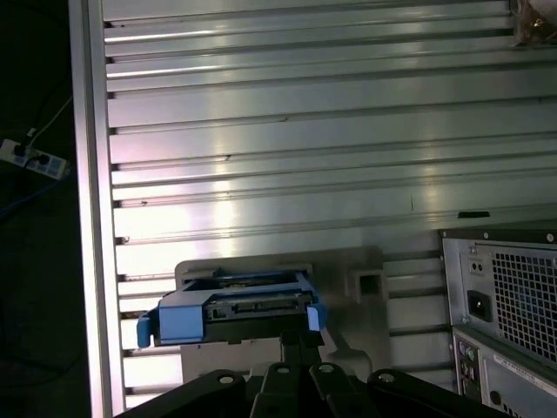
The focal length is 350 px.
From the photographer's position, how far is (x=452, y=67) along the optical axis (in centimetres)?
38.0

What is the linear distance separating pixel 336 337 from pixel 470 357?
0.521 feet

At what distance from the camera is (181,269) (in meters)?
0.365

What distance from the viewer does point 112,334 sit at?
0.366 metres

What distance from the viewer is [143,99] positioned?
380 mm

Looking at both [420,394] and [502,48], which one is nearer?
[420,394]

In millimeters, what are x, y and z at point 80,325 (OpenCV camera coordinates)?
(-679, 389, 1186)

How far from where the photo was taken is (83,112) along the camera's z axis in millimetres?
373

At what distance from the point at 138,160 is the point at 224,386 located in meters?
0.323

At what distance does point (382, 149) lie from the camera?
0.377 m

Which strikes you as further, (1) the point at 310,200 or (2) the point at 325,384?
(1) the point at 310,200

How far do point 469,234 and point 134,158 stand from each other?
0.345 meters

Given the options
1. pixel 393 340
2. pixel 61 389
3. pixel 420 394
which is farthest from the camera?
pixel 61 389

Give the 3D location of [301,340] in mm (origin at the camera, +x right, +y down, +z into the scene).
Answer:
(11, 55, 149)

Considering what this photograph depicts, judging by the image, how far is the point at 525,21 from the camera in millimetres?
371

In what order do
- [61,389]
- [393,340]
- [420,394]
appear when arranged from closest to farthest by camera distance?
[420,394], [393,340], [61,389]

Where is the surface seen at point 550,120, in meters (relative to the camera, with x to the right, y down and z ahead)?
(0.304, -0.102, 0.379)

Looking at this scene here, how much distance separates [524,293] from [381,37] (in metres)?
0.293

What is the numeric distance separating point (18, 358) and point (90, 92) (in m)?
1.223

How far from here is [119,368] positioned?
36.5 centimetres

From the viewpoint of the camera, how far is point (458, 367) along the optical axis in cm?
35.1

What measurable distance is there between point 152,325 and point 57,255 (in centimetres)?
120.0

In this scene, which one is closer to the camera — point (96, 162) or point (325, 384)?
point (325, 384)
